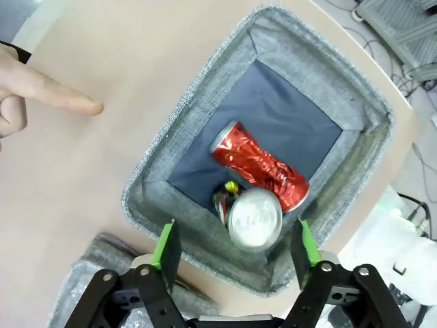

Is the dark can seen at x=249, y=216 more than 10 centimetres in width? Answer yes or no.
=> No.
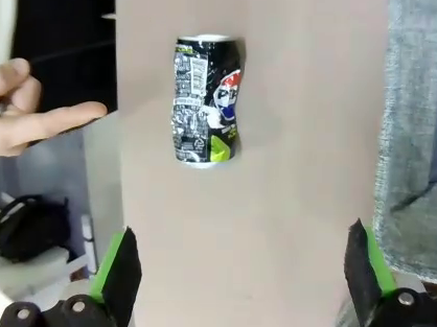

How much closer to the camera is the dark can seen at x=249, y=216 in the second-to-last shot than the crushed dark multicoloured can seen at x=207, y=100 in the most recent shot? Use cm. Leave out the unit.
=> 9.5
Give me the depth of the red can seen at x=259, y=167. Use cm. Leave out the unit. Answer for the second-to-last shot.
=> 30.0
